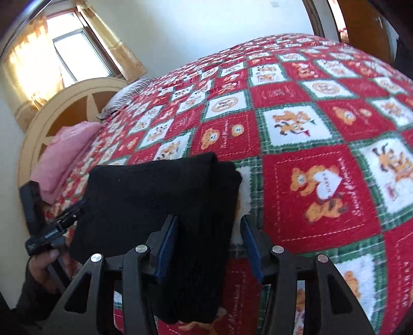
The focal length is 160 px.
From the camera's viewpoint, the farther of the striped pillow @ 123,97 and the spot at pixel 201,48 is the spot at pixel 201,48.
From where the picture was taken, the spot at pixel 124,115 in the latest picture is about 27.3 inches away.
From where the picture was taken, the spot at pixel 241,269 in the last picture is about 4.1 inches away.
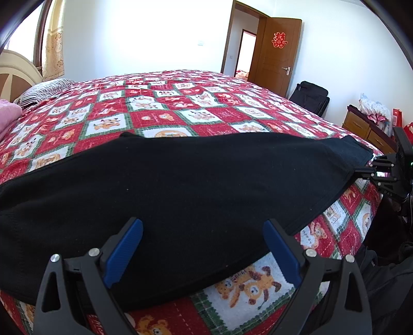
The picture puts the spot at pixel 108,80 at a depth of 28.7 inches.
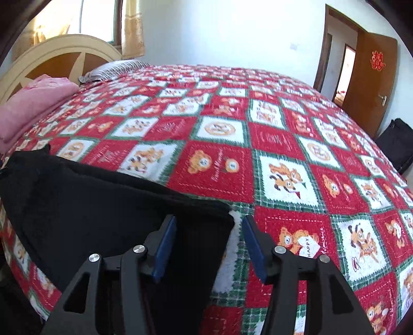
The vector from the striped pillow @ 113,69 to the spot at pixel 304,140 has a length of 53.0 inches.
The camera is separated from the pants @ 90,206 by 4.5 inches.
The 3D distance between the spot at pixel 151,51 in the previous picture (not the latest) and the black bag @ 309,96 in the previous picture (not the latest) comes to 92.4 inches.
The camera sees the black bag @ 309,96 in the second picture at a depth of 67.0 inches.
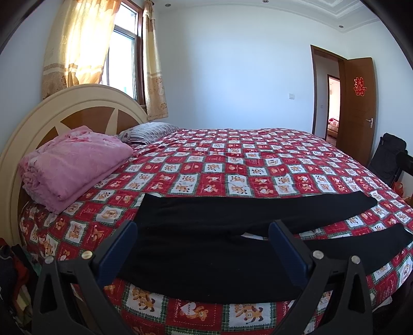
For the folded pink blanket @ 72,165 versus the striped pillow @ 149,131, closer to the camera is the folded pink blanket.
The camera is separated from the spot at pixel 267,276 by 9.1 inches.
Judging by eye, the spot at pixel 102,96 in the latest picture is 37.1 inches from the camera.
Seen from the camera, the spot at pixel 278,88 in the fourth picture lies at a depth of 76.9 inches.
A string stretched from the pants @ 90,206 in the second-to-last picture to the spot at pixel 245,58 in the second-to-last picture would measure 91.3 inches.
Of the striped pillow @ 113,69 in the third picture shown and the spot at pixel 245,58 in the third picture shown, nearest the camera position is the striped pillow @ 113,69 in the third picture shown.
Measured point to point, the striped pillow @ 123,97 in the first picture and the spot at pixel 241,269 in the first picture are 55.9 inches apart.
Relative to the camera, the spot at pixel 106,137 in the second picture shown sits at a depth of 7.8 inches.
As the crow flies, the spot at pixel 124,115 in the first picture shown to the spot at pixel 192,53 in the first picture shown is 68.8 inches.
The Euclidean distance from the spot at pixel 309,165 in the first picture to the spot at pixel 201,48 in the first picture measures 91.9 inches.
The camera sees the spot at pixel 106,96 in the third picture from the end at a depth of 15.2 inches.
